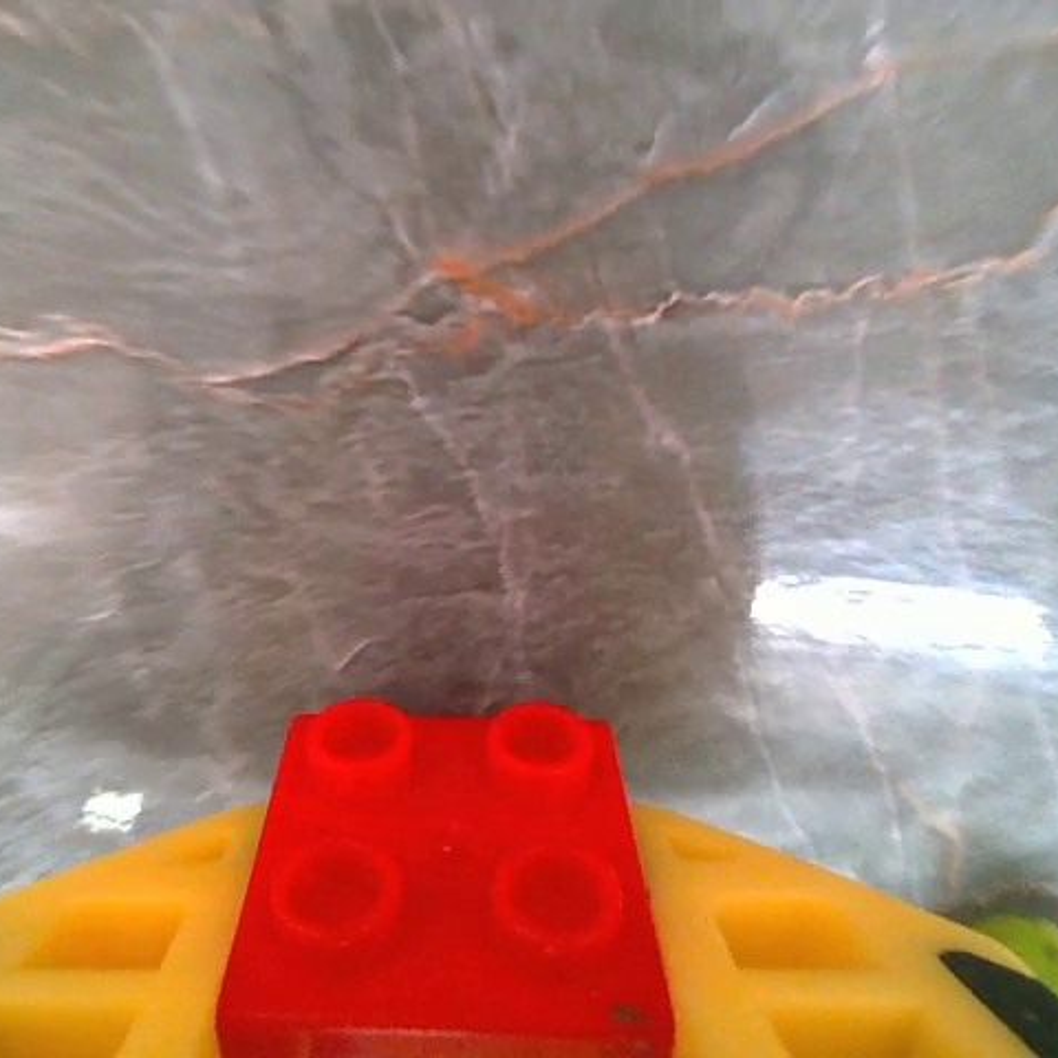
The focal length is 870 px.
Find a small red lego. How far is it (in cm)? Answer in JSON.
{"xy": [450, 902], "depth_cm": 7.0}
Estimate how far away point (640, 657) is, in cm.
9.2
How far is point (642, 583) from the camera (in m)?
0.088
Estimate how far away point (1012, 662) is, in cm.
8.9
